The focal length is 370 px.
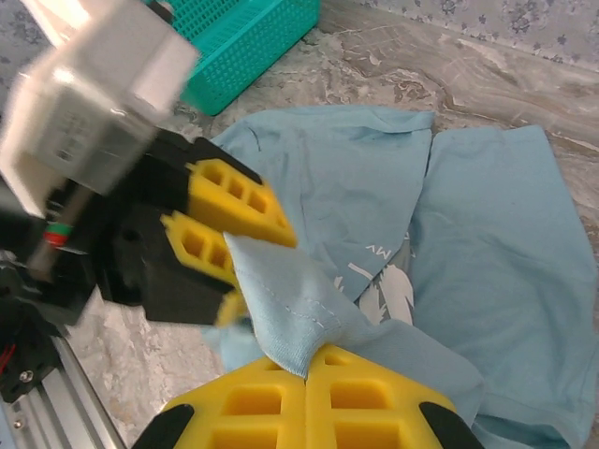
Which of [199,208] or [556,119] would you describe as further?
[556,119]

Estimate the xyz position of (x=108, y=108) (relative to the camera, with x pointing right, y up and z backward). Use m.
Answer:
(-0.050, 0.030, -0.094)

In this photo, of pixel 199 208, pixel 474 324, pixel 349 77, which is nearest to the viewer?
pixel 199 208

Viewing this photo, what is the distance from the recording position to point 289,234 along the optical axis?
0.179 m

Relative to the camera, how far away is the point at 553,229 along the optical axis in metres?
0.380

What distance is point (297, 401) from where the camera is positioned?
6.5 cm

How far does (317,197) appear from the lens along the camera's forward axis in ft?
1.468

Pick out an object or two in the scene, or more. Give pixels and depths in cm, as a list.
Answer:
- t-shirt (487, 215): 40.4 cm

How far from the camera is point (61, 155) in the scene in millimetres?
108

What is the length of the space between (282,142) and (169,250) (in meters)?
0.407

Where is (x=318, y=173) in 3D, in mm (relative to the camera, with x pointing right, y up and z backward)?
(23, 65, -466)

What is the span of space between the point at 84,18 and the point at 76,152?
37 mm

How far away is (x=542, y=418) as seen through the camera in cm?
30.4

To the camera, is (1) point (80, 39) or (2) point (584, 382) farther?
(2) point (584, 382)

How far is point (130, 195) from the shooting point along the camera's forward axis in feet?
0.484

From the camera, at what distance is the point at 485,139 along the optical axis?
1.457ft

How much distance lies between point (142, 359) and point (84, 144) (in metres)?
0.382

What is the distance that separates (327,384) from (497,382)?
0.325 m
